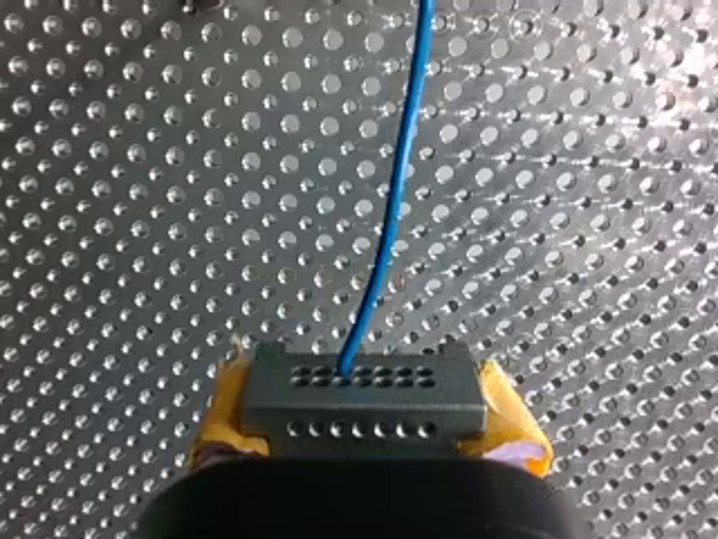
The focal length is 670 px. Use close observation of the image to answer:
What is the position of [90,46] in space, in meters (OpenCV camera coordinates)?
(-0.134, -0.111, 0.340)

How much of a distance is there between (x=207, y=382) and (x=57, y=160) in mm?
145

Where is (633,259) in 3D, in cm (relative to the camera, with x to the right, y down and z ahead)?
(14.2, -0.5, 35.3)

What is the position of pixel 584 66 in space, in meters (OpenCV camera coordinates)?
(0.107, -0.096, 0.325)

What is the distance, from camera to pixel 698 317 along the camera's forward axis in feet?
1.166

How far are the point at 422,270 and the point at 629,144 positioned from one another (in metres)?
0.118

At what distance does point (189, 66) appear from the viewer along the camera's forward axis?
33.9 centimetres

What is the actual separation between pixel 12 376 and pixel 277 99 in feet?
0.744

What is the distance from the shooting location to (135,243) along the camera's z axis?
1.204 feet

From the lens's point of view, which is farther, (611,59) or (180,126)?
(180,126)

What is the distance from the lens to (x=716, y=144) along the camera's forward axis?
0.331 meters

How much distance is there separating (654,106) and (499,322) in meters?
0.130

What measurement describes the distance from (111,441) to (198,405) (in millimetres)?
61

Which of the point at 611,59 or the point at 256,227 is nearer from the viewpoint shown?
the point at 611,59

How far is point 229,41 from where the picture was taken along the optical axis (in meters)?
0.334

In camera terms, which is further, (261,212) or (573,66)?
(261,212)

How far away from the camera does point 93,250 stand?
37.0cm

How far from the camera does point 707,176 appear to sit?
0.335 meters

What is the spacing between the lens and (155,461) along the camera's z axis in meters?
0.405

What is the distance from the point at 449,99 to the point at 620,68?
0.080 m

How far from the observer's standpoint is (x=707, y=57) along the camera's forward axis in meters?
0.320
